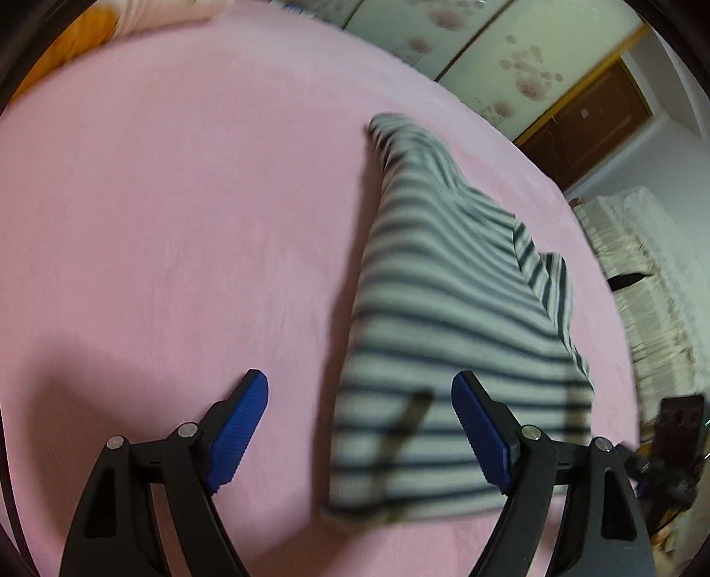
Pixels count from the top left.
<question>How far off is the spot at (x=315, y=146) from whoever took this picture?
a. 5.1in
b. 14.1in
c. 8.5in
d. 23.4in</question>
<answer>c. 8.5in</answer>
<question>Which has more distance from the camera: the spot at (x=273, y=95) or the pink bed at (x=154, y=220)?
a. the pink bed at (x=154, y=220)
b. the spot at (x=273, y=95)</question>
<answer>b. the spot at (x=273, y=95)</answer>
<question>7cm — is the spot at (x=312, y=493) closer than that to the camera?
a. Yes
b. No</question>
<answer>b. No</answer>
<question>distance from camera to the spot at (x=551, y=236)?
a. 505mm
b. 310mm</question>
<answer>a. 505mm</answer>
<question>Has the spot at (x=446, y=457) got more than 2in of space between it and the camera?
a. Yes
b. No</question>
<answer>a. Yes</answer>
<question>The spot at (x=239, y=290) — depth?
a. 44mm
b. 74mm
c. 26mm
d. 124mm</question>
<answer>d. 124mm</answer>
